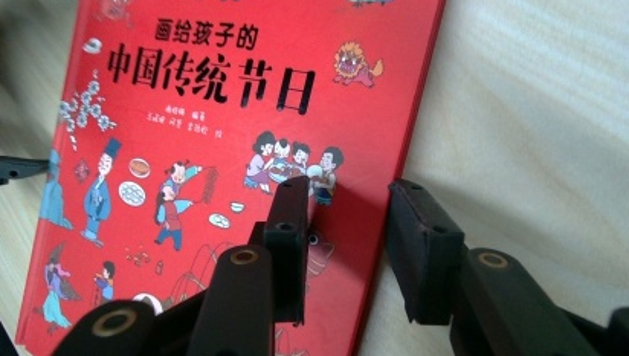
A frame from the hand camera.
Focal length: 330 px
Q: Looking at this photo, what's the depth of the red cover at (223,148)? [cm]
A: Somewhere near 11.9 centimeters.
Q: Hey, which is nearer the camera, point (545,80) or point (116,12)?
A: Point (545,80), it seems.
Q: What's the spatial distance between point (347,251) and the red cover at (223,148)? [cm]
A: I get 5.7 centimeters.
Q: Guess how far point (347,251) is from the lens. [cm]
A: It's about 9.6 centimeters away.
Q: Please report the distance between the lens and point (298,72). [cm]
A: 10.6 centimeters from the camera.
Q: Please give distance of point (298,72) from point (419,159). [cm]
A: 4.7 centimeters
